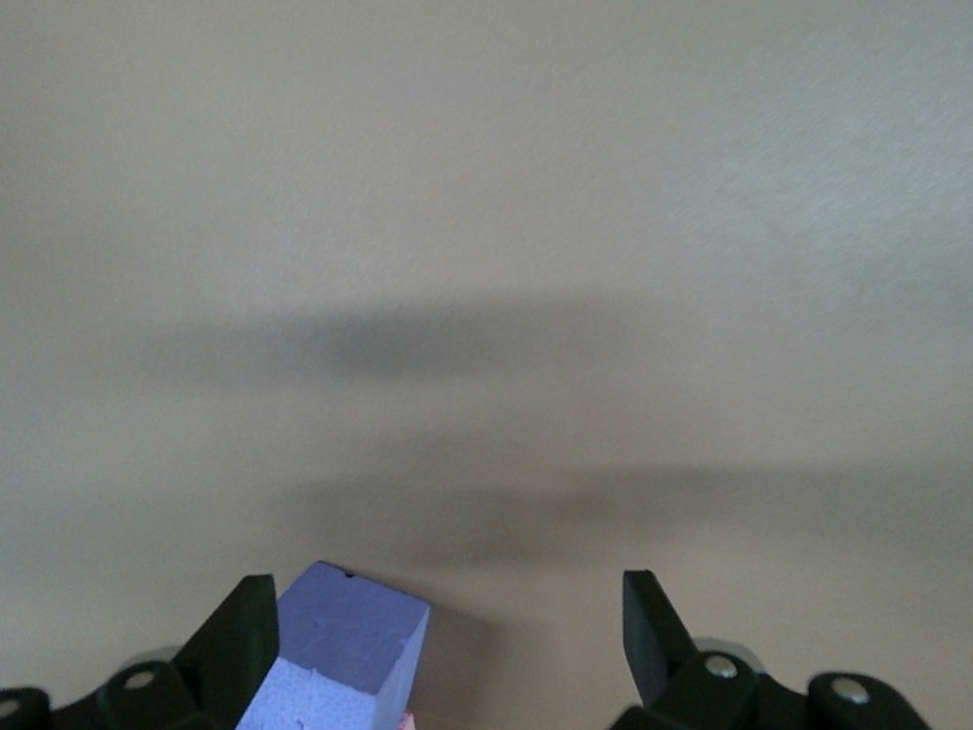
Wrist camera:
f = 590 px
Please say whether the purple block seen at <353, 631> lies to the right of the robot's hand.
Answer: no
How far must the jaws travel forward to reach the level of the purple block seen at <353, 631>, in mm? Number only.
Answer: 62
